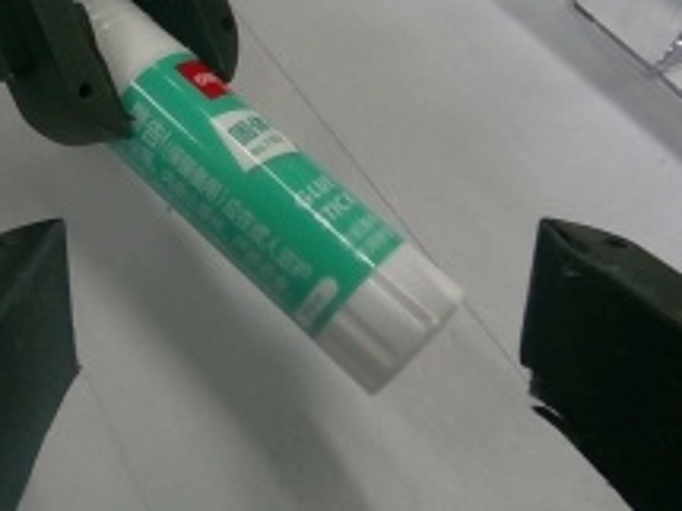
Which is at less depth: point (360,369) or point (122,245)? point (360,369)
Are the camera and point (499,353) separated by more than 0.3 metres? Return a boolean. false
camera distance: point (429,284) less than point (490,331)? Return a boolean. true
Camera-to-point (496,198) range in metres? 0.205
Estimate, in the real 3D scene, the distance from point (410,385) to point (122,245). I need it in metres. 0.079
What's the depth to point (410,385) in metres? 0.169
